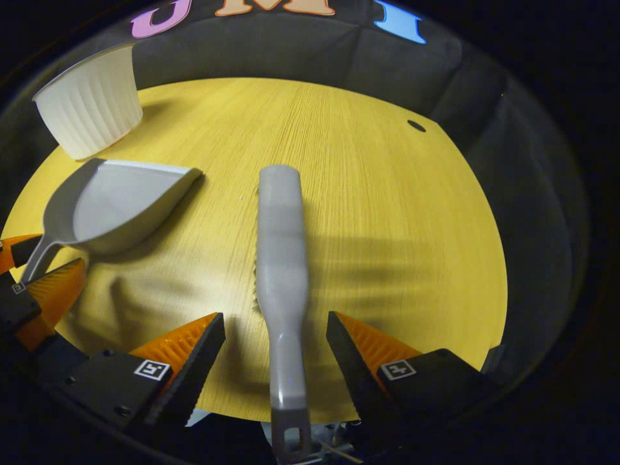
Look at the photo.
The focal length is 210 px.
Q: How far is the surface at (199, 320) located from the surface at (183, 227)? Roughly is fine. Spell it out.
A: eleven centimetres
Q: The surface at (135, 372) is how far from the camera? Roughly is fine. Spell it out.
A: four centimetres
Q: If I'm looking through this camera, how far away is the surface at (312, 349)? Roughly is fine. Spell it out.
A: fifteen centimetres
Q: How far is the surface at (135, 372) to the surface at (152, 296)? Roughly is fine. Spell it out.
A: twelve centimetres
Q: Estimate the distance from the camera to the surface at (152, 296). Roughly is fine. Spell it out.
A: fourteen centimetres
